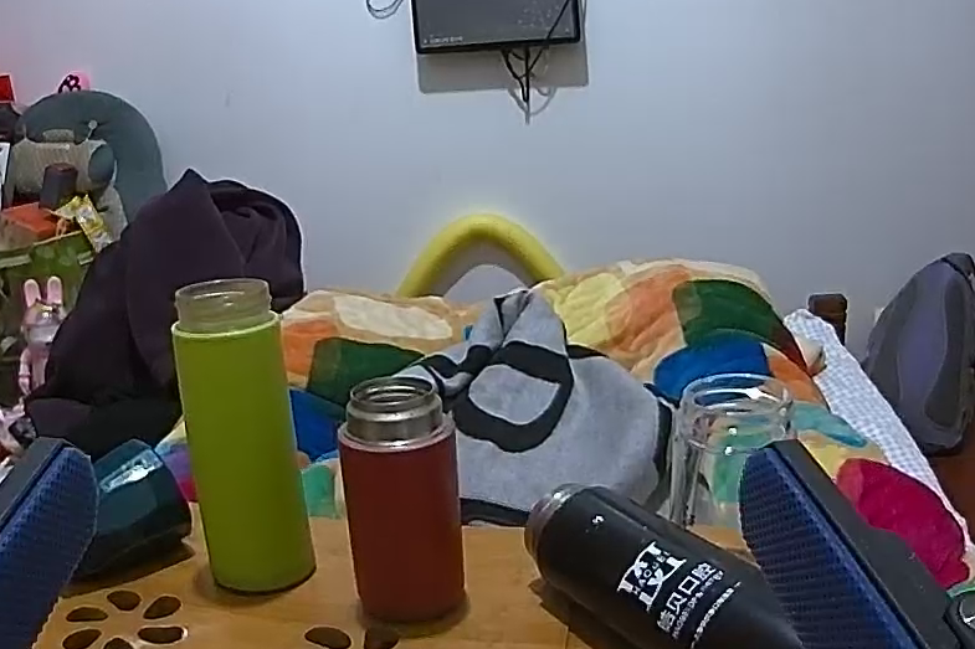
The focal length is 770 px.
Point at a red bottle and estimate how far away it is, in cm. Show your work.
Position in the image: (398, 438)
Endpoints: (345, 504), (459, 496)
Span in pixels = sqrt((459 - 345)^2 + (504 - 496)^2) = 114 px
True span ≈ 5.9 cm
Distance from the camera = focal length * true span / span in pixels = 770 * 5.9 / 114 = 39.9 cm
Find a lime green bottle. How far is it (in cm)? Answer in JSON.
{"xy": [245, 483], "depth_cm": 40.9}
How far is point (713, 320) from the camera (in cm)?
97.7
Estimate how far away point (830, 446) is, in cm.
62.4
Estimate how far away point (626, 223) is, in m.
1.883
